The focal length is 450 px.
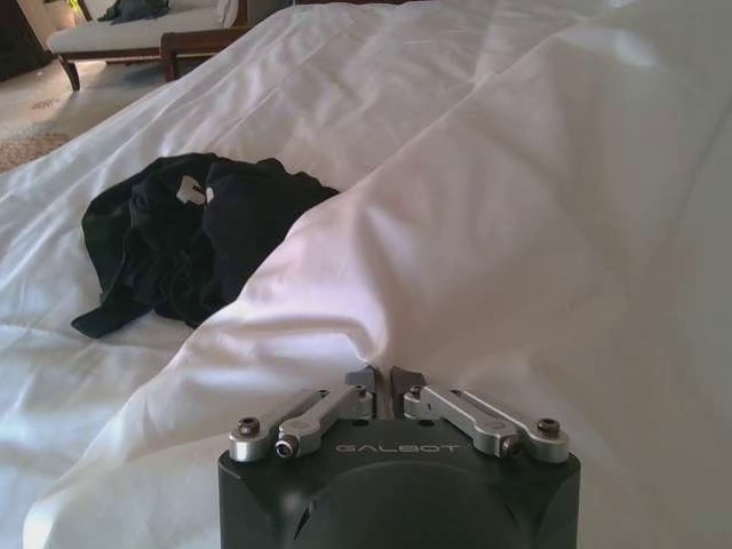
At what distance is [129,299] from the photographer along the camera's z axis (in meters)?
0.446

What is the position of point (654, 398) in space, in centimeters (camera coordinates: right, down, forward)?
(16.5, 6.8, 25.0)

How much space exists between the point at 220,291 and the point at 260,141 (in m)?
0.360

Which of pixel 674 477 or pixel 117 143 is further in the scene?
pixel 117 143

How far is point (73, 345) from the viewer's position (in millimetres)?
421

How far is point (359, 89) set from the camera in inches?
33.09

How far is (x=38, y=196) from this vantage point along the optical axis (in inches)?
25.97

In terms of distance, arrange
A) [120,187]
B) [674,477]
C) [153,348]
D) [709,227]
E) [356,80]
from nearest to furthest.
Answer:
[674,477] < [709,227] < [153,348] < [120,187] < [356,80]

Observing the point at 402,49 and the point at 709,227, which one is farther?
the point at 402,49

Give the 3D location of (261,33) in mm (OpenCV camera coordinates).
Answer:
(-299, -734, 1333)

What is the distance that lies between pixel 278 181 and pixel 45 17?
213.76 inches

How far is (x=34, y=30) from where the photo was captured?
4185 millimetres

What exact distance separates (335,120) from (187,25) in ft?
9.612

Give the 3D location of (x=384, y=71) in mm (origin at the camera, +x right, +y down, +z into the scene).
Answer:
(48, -417, 898)

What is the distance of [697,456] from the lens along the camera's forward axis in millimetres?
233

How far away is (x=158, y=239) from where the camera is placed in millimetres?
459

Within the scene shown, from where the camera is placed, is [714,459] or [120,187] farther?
[120,187]

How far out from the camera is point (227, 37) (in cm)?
161.6

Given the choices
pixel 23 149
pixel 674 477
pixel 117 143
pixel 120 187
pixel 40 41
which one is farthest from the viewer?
pixel 40 41

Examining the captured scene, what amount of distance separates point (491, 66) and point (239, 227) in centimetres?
63.4

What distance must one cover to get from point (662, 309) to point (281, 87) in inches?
31.41

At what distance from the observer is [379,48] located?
102.1 cm

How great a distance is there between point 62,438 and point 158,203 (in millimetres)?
254
